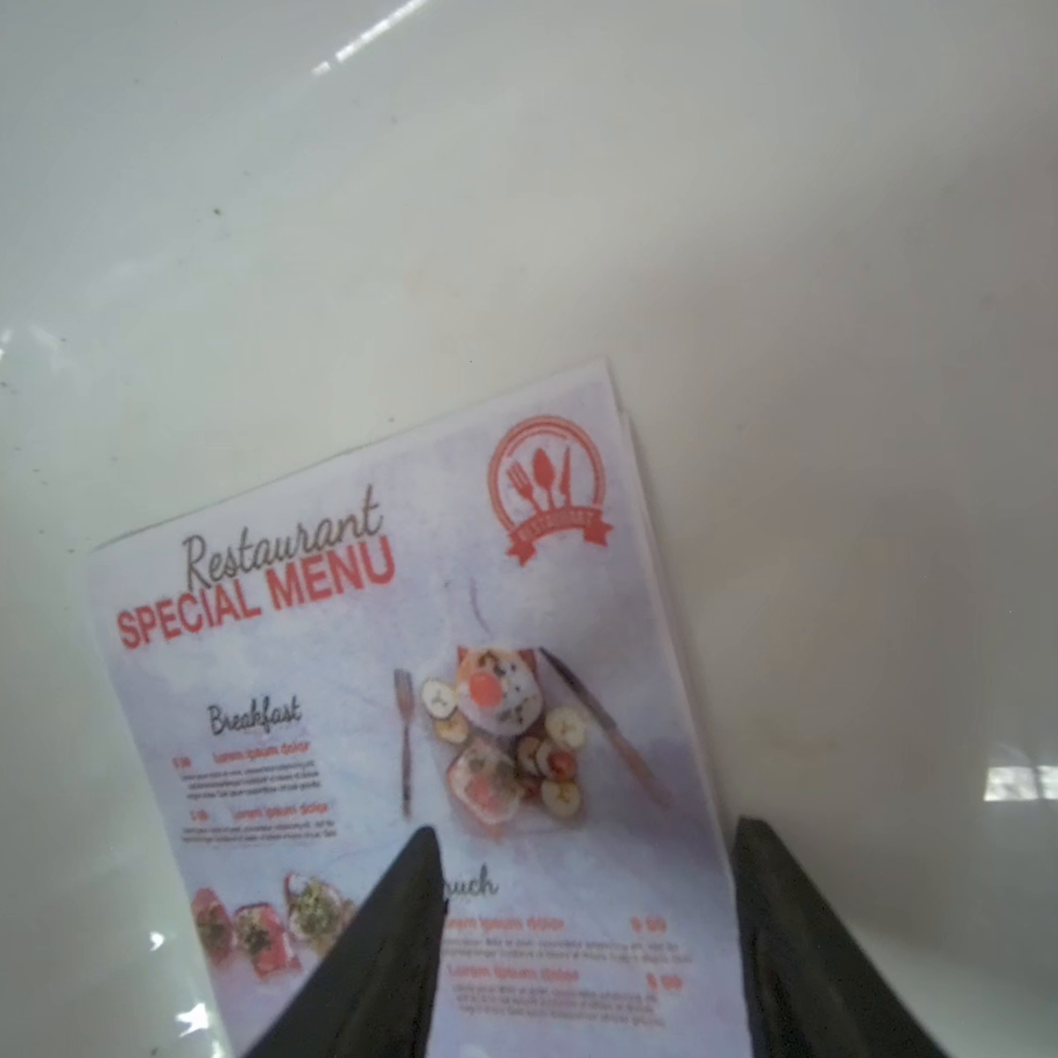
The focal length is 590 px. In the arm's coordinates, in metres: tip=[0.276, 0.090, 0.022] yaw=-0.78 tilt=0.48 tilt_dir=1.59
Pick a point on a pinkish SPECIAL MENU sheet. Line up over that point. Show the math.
Pinkish SPECIAL MENU sheet: at (390, 653)
Where the gripper would land: (618, 823)
Error right in the picture ≈ -0.045 m
Error up in the picture ≈ 0.024 m
Picture right, in the arm's axes = (cos(yaw), sin(yaw)) = (cos(-0.78), sin(-0.78)) = (0.711, -0.703)
Picture up, in the arm's axes = (-sin(yaw), cos(yaw)) = (0.703, 0.711)
Move = error right × picture right + error up × picture up = -0.045 × (0.711, -0.703) + 0.024 × (0.703, 0.711) = (-0.015, 0.049) m
Goal = tip + move = (0.276, 0.090) + (-0.015, 0.049) = (0.261, 0.139) m
Length of the move = √((-0.015)² + 0.049²) = 0.051 m
Lined up already (within 0.02 m)? 0.051 ≥ 0.02, so no
